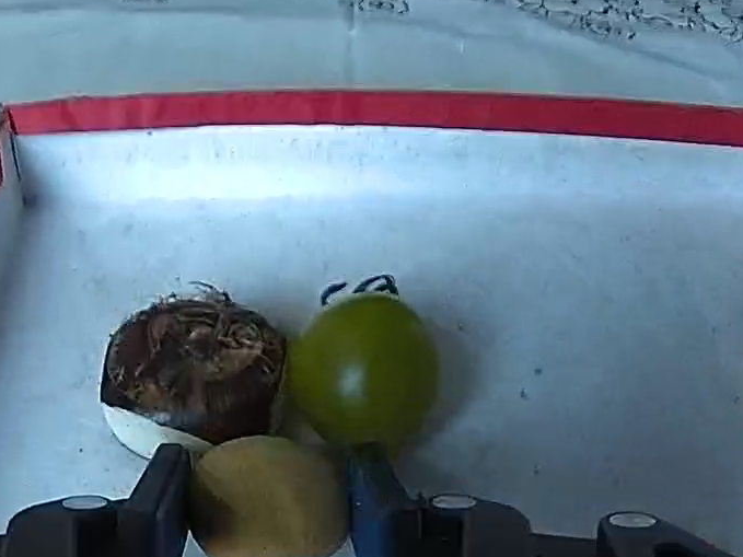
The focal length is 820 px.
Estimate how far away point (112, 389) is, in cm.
17.1
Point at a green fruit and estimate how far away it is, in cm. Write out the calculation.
Pixel: (363, 372)
Edges: (313, 428), (421, 319)
Span in pixels = √((421 - 313)² + (428 - 319)²) = 153 px
True span ≈ 3.3 cm
Distance from the camera = focal length · true span / span in pixels = 820 · 3.3 / 153 = 17.7 cm
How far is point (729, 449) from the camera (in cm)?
17.8
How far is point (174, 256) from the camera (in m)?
0.234
